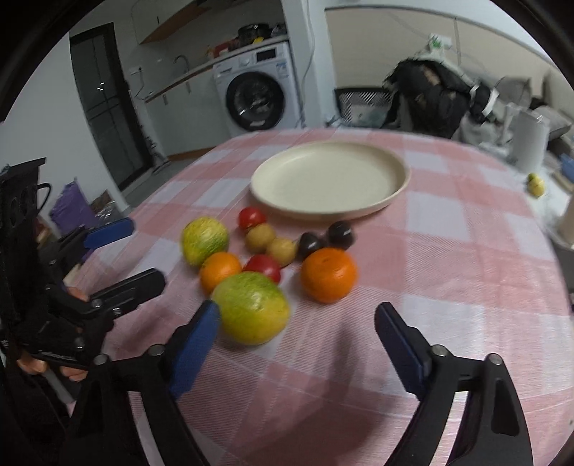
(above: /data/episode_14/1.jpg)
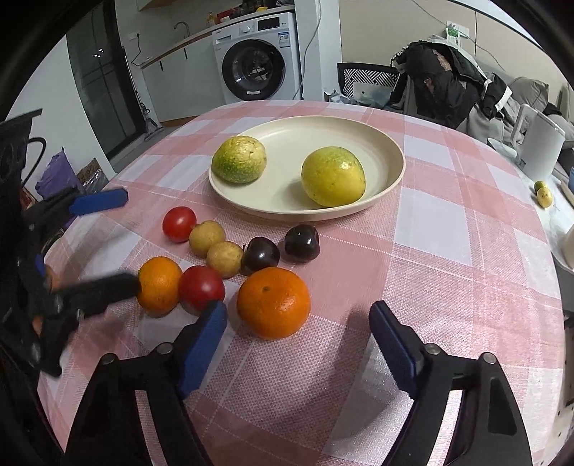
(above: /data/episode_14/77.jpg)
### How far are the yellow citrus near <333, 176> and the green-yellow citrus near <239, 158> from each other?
8.9 cm

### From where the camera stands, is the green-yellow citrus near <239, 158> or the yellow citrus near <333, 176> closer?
the yellow citrus

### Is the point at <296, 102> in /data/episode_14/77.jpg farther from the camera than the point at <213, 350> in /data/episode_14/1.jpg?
yes

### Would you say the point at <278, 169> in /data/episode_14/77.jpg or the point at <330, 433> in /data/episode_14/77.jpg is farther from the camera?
the point at <278, 169> in /data/episode_14/77.jpg

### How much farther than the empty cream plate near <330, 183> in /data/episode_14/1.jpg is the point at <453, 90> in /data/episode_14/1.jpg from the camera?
37.6 cm

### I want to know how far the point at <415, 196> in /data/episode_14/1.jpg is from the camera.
23.0 cm

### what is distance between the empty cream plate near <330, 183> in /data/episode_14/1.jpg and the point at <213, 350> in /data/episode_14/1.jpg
22.6 cm

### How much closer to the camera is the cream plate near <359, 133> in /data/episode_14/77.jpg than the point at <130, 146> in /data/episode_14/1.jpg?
146.2 cm

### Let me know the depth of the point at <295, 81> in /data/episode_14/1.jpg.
112.7 cm

